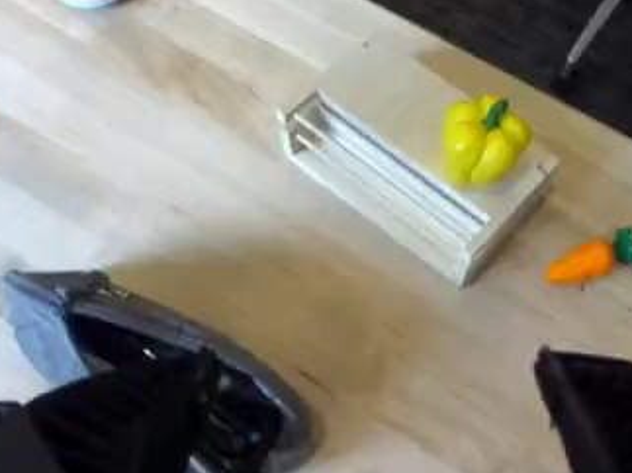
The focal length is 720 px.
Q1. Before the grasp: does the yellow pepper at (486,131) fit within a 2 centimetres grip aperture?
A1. No

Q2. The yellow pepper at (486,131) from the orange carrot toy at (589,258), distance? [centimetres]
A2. About 13.3 centimetres

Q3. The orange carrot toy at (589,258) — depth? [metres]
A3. About 0.537 metres

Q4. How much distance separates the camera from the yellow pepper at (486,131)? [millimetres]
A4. About 477 millimetres

